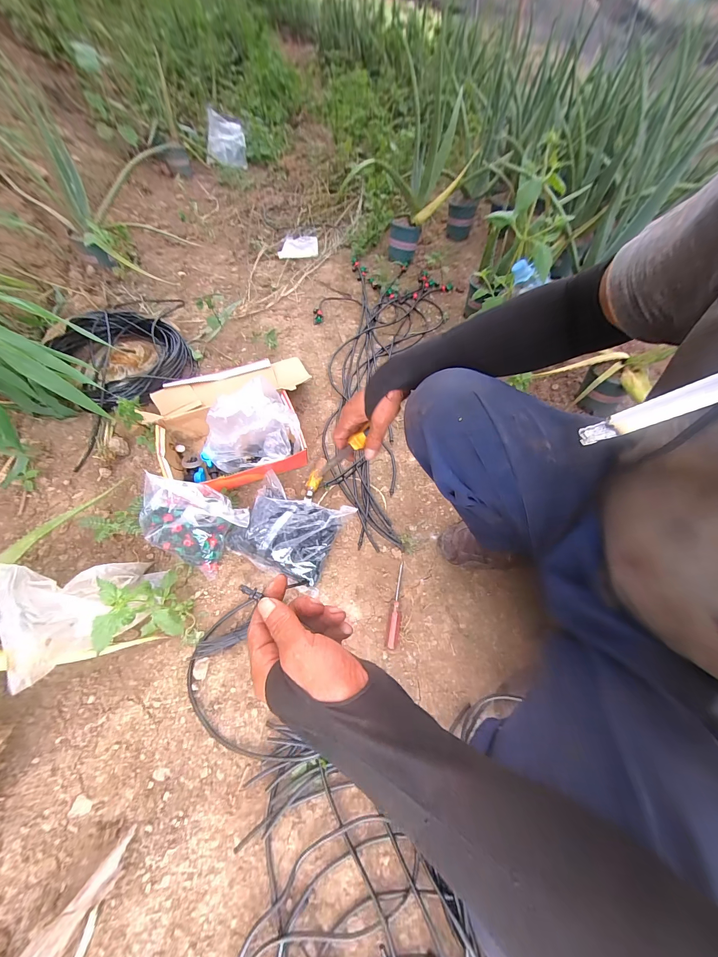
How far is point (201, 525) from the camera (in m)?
0.550
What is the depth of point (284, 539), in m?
0.608
